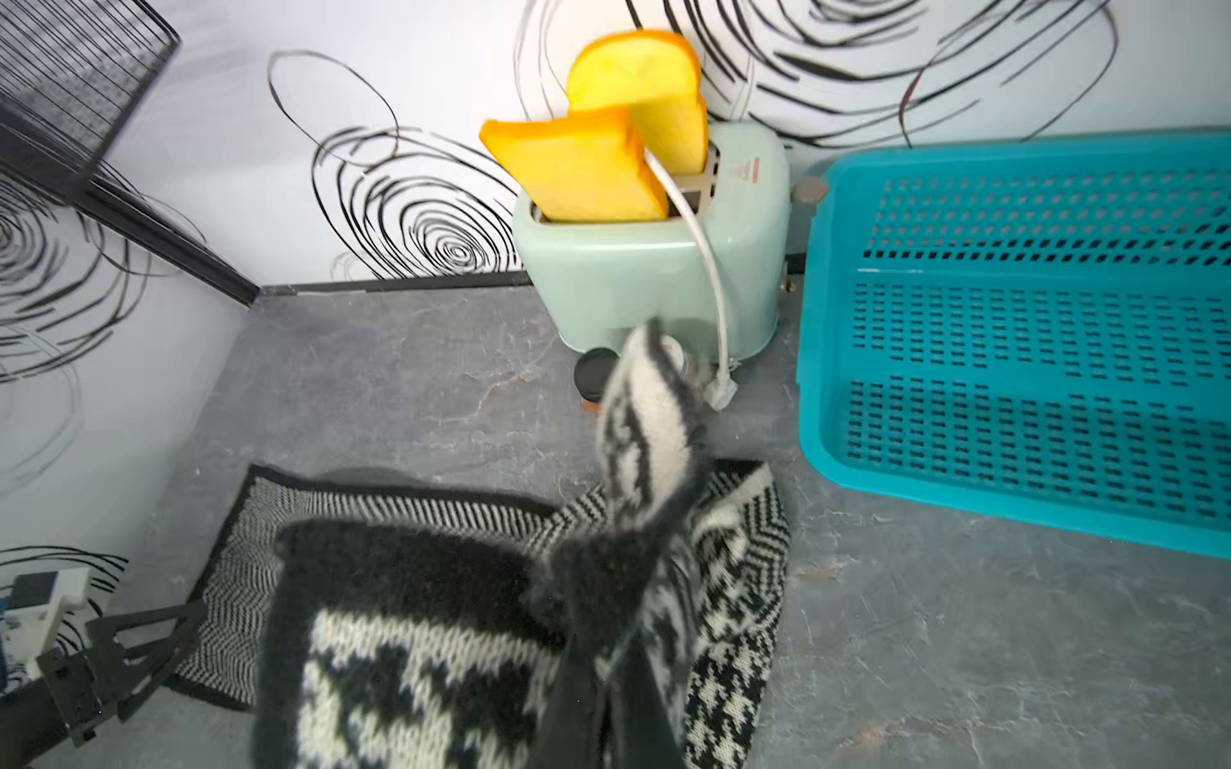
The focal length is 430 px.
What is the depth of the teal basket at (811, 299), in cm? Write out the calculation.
Physical span: about 26.3 cm
Edge pixels: (1013, 143), (1013, 520)
Apparent span = 520 - 143 = 377 px
Depth = focal length * physical span / apparent span = 430 * 26.3 / 377 = 30.0 cm
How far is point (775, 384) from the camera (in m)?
0.414
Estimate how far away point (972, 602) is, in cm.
31.6
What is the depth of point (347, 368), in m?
0.589
